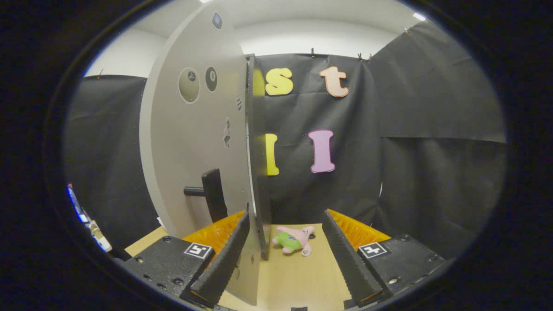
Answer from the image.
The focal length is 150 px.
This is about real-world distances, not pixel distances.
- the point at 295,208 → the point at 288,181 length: 22.6 cm
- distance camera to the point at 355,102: 83.5 cm
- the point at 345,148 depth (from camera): 87.9 cm
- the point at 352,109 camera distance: 84.2 cm
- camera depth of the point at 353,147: 87.1 cm
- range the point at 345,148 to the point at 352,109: 30.0 cm
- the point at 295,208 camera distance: 95.8 cm
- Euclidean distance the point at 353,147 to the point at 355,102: 33.7 cm
